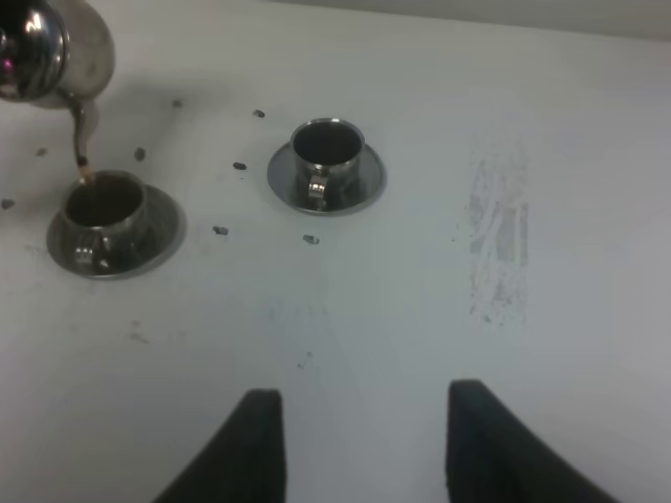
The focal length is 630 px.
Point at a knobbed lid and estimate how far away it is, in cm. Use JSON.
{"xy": [31, 30], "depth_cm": 37.7}
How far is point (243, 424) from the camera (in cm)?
9.8
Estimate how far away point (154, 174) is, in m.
0.526
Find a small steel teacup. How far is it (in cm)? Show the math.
Location: (103, 209)
Endpoints: (102, 171), (107, 268)
Size in the image = sqrt((107 - 102)^2 + (268 - 171)^2) = 97 px
True size: about 7.3 cm
Distance = focal length * true size / size in the image = 630 * 7.3 / 97 = 47.4 cm
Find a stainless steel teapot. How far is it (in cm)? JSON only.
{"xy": [57, 46], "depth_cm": 38.4}
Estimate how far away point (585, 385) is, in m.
0.403
